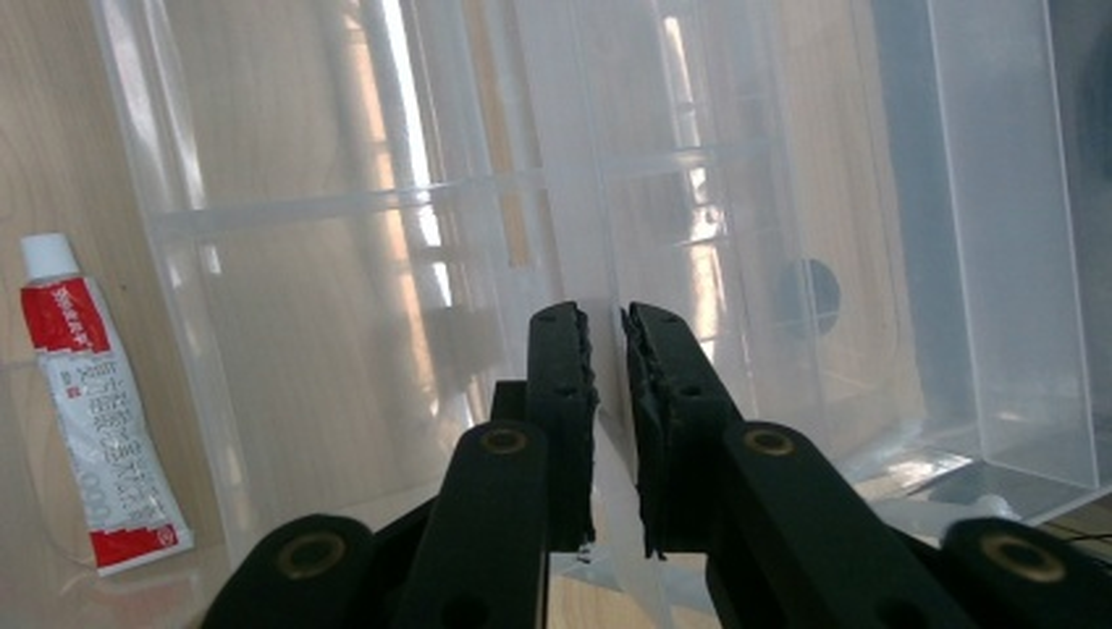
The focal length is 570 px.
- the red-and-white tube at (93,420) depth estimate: 221 millimeters
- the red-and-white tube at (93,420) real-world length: 137 millimeters
